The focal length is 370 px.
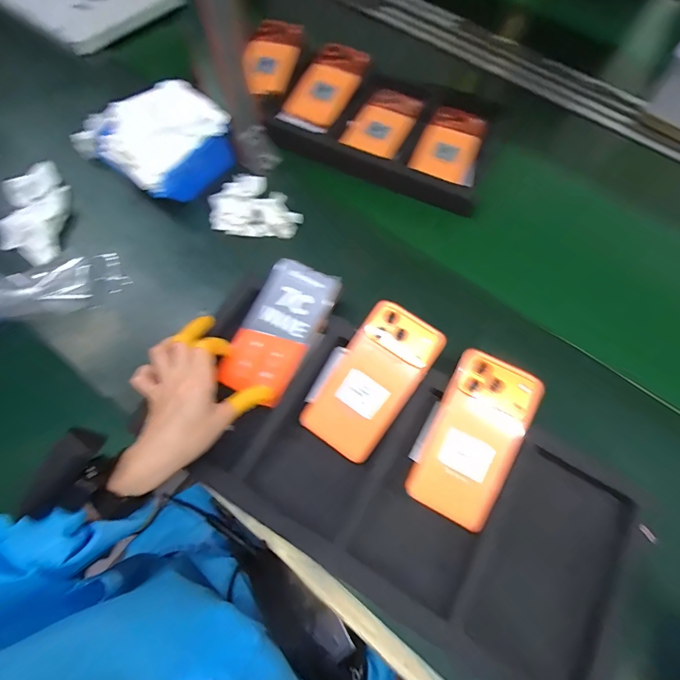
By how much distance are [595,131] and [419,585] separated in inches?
57.21

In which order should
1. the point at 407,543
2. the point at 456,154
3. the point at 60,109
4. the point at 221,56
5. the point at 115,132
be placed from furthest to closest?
1. the point at 60,109
2. the point at 456,154
3. the point at 115,132
4. the point at 221,56
5. the point at 407,543

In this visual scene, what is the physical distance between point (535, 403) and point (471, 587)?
0.591 feet

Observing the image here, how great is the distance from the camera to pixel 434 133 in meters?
0.556

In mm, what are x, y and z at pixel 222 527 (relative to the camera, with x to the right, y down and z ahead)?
(-128, 204, 398)

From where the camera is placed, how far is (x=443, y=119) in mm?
566

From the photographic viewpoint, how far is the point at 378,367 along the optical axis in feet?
1.282

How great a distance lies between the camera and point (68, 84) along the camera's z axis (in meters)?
0.615

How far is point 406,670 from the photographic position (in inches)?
13.06

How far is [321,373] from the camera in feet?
1.334

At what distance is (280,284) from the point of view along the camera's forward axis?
1.370 feet

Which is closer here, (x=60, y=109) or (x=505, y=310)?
(x=505, y=310)

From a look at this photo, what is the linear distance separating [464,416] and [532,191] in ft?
1.794

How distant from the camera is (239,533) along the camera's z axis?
15.55 inches

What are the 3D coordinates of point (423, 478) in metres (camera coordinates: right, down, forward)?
(0.083, 0.137, 0.363)

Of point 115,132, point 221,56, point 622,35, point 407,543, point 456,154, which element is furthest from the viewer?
point 622,35

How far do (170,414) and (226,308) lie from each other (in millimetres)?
143

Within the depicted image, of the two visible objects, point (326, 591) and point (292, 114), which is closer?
point (326, 591)

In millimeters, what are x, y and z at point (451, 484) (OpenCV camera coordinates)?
(109, 142, 358)

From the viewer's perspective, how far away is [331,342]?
1.344 ft

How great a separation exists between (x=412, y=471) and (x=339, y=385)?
0.113m

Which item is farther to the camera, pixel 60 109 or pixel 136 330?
pixel 60 109

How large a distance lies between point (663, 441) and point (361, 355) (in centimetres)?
31.5
